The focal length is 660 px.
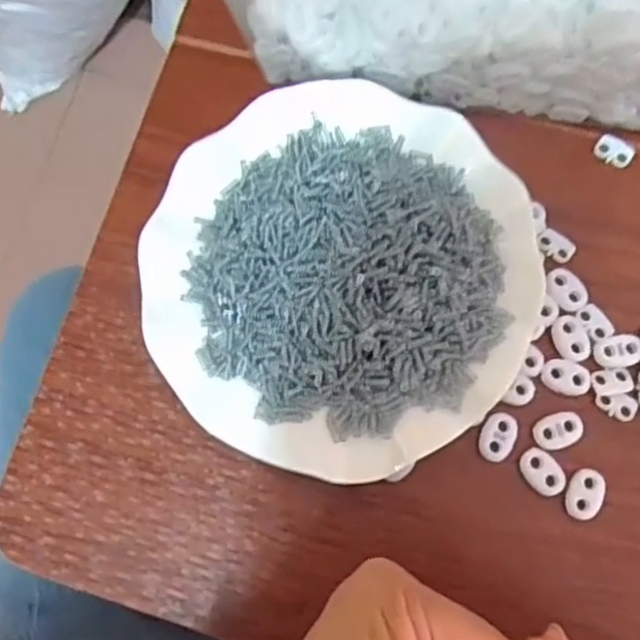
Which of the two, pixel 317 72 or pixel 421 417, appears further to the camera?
pixel 317 72

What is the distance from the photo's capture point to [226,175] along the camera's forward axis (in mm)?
333

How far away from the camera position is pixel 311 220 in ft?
1.036

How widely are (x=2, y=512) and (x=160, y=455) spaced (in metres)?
0.080

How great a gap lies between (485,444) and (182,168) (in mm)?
198

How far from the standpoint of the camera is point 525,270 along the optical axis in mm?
310

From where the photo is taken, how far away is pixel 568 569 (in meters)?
0.297

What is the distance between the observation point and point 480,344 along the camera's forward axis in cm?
30.2

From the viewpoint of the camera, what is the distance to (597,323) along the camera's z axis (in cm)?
31.8

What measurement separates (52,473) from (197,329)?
0.105m

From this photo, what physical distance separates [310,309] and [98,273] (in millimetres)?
120

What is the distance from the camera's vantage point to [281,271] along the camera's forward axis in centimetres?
31.5

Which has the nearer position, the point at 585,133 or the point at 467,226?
the point at 467,226

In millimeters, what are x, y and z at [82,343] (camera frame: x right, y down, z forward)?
(-122, 12, 340)

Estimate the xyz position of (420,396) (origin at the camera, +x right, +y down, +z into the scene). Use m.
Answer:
(0.046, 0.035, 0.302)

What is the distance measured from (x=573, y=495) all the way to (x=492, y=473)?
37 mm

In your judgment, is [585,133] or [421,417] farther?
[585,133]

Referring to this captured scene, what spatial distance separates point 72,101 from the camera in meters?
0.952

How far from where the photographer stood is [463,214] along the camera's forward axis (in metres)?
0.309

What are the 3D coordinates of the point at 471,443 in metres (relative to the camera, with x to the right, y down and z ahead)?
(0.072, 0.058, 0.311)

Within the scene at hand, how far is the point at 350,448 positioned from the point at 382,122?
164 millimetres
